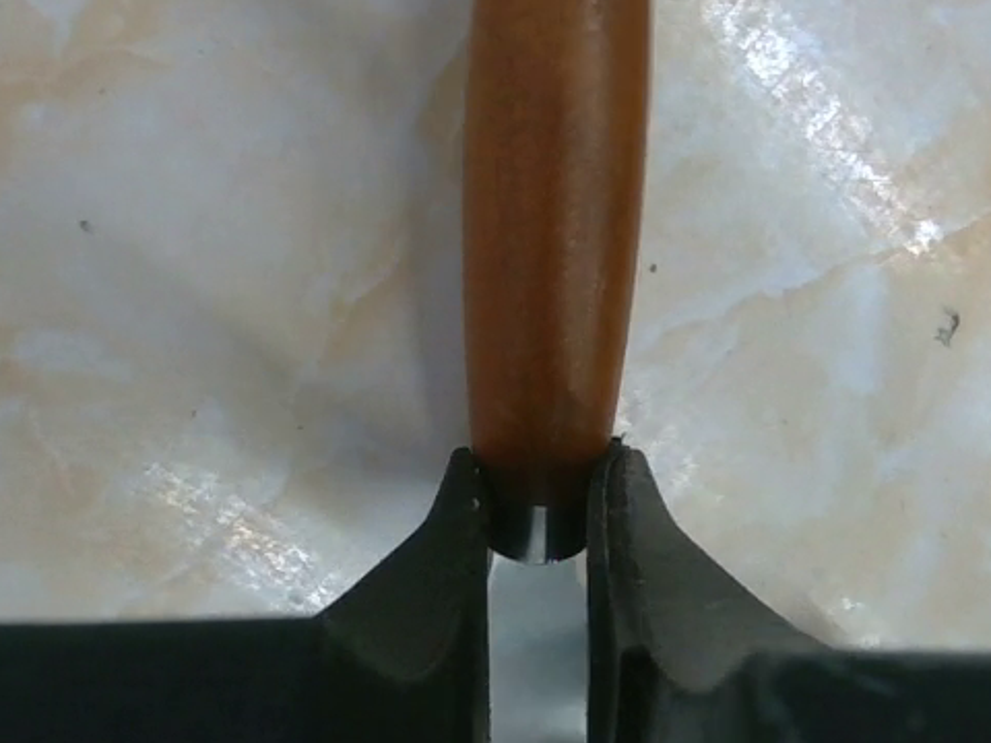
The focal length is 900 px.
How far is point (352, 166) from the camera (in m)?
0.13
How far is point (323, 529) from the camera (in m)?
0.15
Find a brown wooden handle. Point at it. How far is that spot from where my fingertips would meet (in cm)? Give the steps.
Where the fingertips would meet: pixel (557, 471), depth ≈ 14.9 cm
Brown wooden handle: pixel (558, 95), depth ≈ 11.4 cm
Forward = object depth - fingertip depth = 11.4 - 14.9 = -3.5 cm
Right of the fingertips ≈ 0.0 cm
Down from the fingertips ≈ -5.3 cm
Total distance = √(forward² + right² + down²) = √((-3.5)² + 0.0² + (-5.3)²) = 6.4 cm
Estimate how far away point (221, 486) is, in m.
0.14
